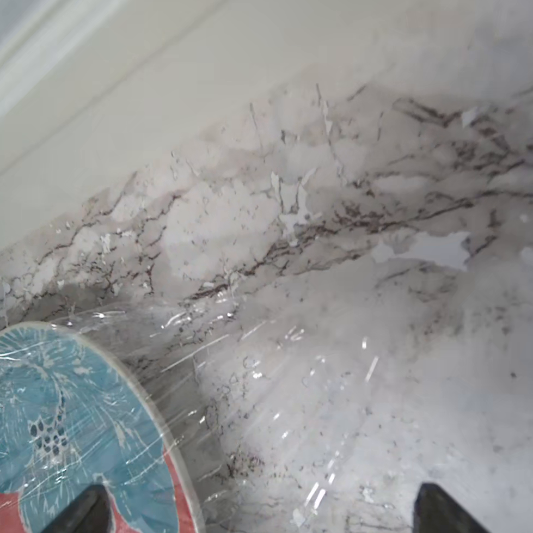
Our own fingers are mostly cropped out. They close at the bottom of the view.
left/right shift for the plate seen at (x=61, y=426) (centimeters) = left by 11.5
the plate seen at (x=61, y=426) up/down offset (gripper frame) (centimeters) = down by 7.4
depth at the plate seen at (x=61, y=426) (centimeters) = 22.1
